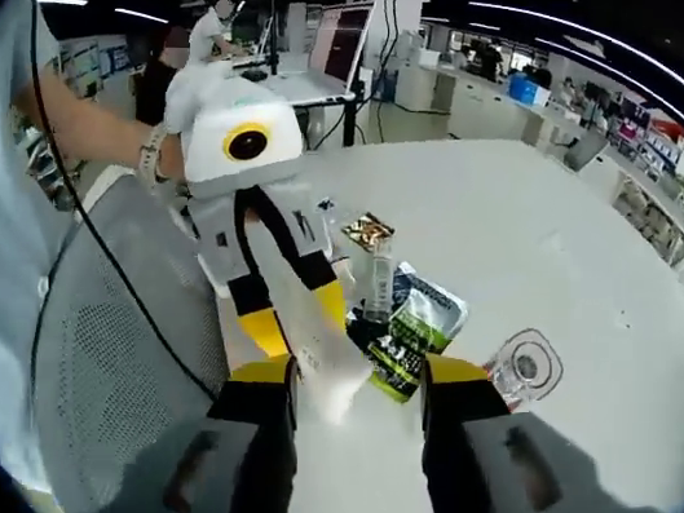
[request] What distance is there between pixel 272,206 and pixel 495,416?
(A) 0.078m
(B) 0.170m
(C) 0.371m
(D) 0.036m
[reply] B
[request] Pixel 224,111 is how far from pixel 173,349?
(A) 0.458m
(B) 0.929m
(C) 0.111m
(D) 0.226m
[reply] D
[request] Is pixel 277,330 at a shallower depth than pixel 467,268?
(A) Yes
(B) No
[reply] A
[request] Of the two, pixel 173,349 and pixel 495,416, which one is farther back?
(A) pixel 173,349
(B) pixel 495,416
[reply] A
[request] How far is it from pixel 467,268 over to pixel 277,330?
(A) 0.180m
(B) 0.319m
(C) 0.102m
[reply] B
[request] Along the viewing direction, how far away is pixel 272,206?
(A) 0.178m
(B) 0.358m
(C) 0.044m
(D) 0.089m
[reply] A
